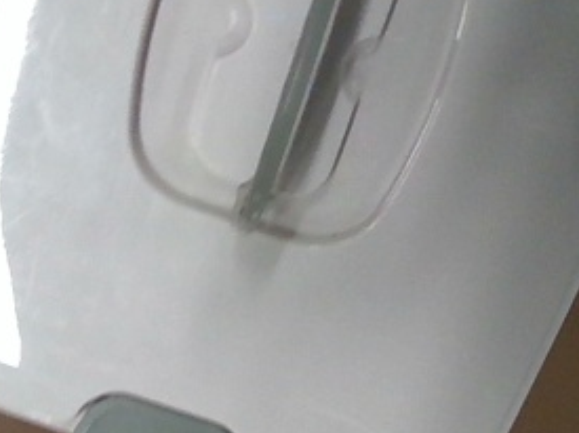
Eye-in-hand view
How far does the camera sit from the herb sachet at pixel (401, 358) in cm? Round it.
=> I can't spot any herb sachet.
Locate a handle and estimate the distance from the camera (cm).
=> (310, 49), 27 centimeters
Estimate, in the real 3D scene, the distance from the lid at pixel (95, 17) to the spot at pixel (68, 267). In cm, please. Round it.
=> roughly 9 centimeters
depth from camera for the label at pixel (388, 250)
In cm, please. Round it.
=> This photo doesn't show any label.
What distance separates the spot at pixel (361, 312) from the camera in cm? Round it.
=> About 29 centimeters.
